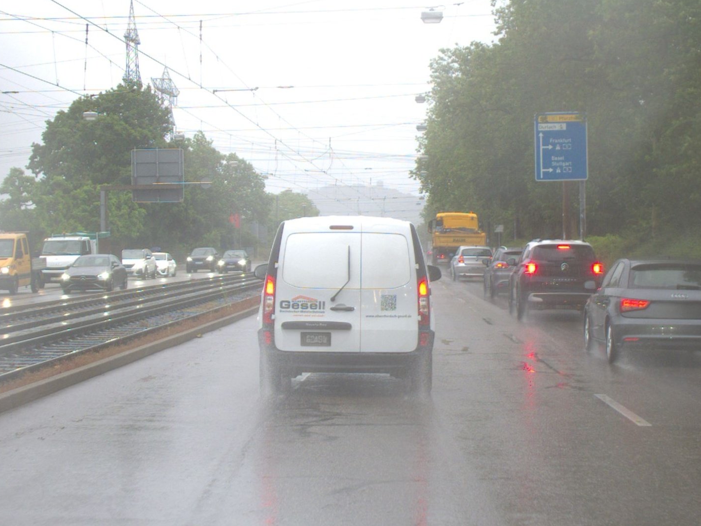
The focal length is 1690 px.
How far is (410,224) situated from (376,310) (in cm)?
89

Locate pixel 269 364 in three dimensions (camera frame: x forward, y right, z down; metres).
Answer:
(15.71, -0.76, 0.94)

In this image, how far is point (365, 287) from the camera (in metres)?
15.9

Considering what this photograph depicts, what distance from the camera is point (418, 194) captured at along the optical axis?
16020mm

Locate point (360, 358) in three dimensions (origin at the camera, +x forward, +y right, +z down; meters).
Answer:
(15.90, 0.09, 0.90)

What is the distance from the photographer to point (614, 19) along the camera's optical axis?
193 ft

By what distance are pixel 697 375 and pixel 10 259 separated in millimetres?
44708

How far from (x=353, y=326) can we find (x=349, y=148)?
5.49 feet

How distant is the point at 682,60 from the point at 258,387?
39.7m

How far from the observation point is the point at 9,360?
2600 cm

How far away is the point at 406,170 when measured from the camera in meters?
15.9

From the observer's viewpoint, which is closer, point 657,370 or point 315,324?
point 315,324

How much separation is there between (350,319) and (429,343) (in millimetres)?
788

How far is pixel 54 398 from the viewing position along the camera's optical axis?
15.9 meters

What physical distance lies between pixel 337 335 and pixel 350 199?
1284 millimetres

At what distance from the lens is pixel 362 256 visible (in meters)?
16.0

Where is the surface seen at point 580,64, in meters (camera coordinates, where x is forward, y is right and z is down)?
(64.39, 8.73, -7.49)

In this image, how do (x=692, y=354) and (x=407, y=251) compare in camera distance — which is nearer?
(x=407, y=251)

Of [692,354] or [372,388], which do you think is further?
[692,354]

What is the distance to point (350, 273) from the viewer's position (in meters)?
15.9

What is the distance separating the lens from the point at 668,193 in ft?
196
